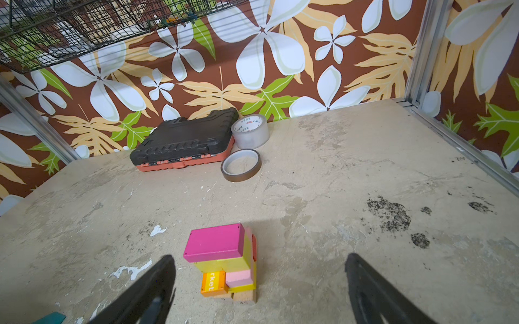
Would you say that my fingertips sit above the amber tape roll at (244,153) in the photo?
Nope.
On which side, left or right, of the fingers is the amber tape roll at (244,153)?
Left.
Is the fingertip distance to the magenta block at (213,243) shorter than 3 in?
Nope.
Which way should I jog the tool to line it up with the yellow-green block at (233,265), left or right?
Left.
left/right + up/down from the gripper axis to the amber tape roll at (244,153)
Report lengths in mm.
Left 31 mm, down 97 mm.
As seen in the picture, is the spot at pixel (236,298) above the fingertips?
Nope.
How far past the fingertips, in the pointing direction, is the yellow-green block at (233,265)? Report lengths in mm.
66 mm.
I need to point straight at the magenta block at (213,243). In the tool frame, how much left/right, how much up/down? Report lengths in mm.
Left 45 mm, down 68 mm.
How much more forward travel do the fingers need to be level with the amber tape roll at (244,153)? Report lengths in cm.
34.3 cm.
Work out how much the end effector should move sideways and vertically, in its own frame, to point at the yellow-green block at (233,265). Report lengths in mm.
Left 25 mm, down 93 mm.
